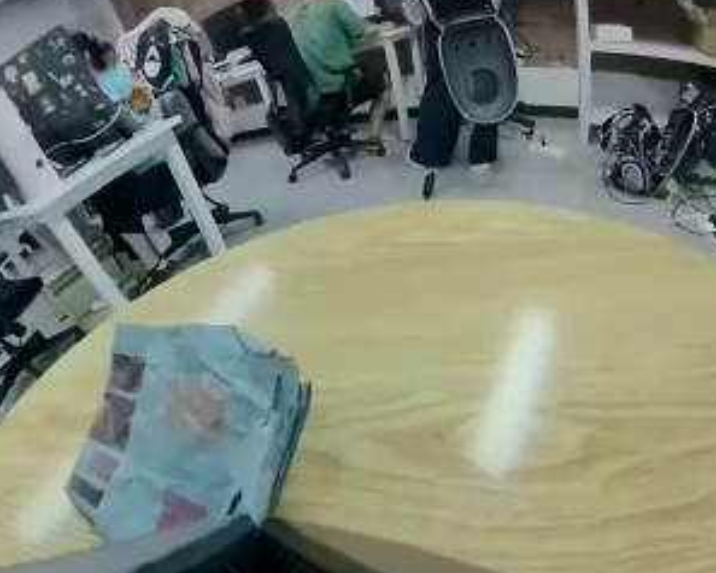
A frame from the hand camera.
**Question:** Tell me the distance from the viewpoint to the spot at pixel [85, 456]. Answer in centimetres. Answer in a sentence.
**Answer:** From where the picture was taken, the spot at pixel [85, 456] is about 14.7 cm away.

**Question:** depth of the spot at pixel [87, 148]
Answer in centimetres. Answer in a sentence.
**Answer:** The range from the camera to the spot at pixel [87, 148] is 105.2 cm.

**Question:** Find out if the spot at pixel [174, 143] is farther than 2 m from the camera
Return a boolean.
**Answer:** false

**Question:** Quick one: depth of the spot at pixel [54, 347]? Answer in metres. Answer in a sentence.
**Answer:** The depth of the spot at pixel [54, 347] is 1.474 m.

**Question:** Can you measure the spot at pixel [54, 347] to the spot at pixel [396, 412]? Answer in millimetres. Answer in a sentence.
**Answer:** As the crow flies, the spot at pixel [54, 347] to the spot at pixel [396, 412] is 2093 mm.

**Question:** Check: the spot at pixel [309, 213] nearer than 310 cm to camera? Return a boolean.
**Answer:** true

